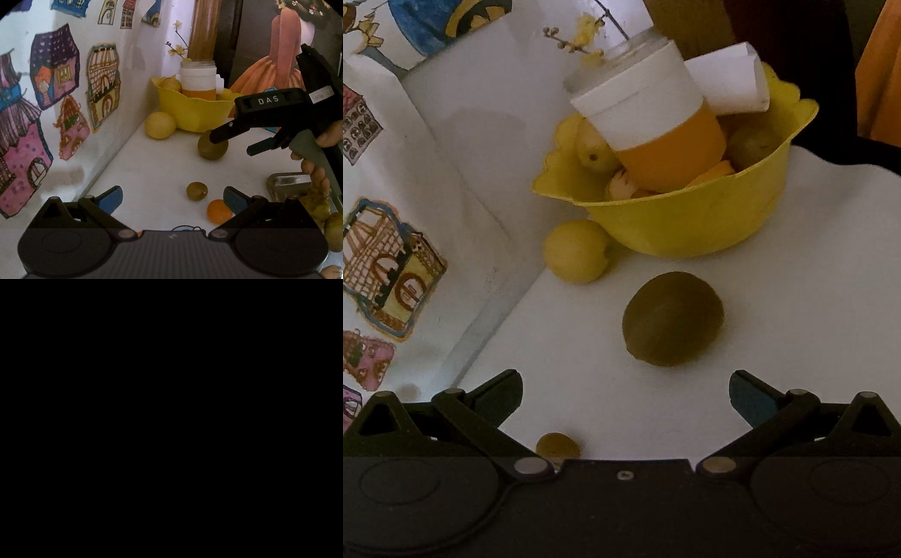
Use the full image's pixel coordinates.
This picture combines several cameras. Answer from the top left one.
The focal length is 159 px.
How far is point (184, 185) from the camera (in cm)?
23.4
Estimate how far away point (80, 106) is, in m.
0.14
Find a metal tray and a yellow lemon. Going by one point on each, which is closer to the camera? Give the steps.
Metal tray: pixel (287, 185), depth: about 25.2 cm
Yellow lemon: pixel (159, 126), depth: about 30.3 cm
Comparison: 25.2 < 30.3
Closer: metal tray
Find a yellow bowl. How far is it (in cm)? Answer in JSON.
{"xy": [193, 111], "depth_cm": 30.3}
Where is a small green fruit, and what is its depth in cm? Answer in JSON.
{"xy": [196, 191], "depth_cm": 20.3}
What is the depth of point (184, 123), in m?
0.33
